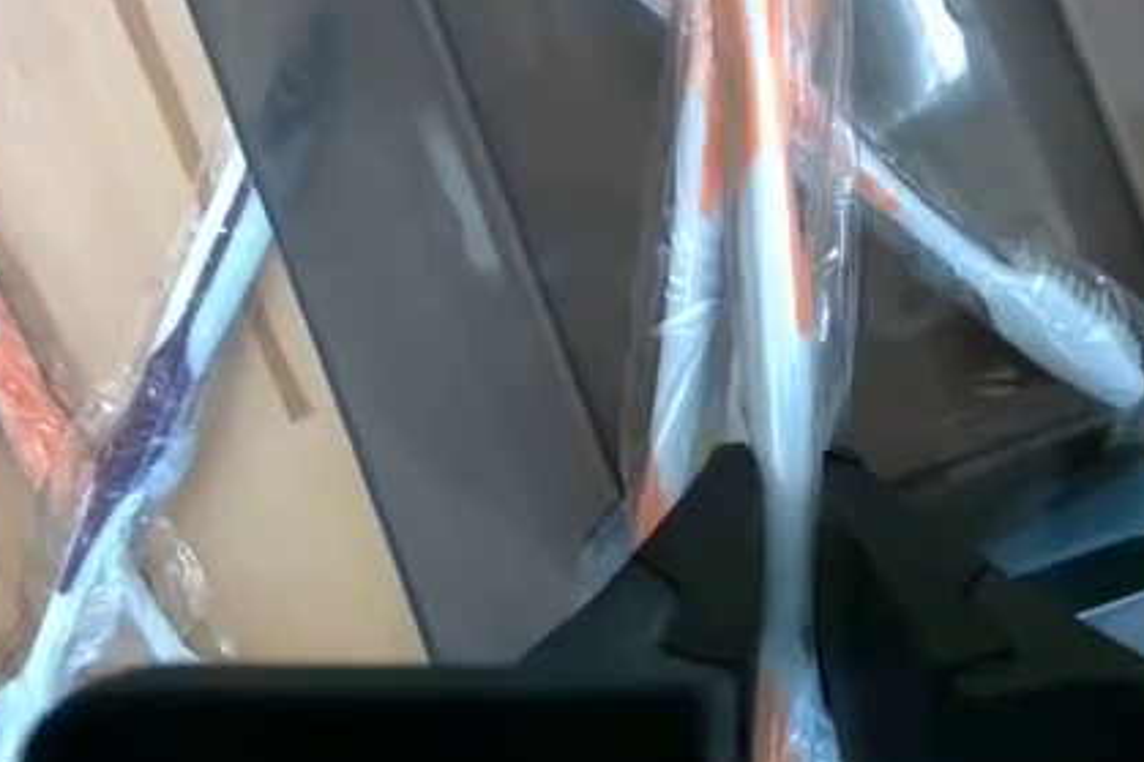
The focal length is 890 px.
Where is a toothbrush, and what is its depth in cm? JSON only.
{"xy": [140, 465], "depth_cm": 19.1}
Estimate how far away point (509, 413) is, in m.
0.19
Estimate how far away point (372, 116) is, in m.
0.19
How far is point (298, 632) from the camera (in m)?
0.20
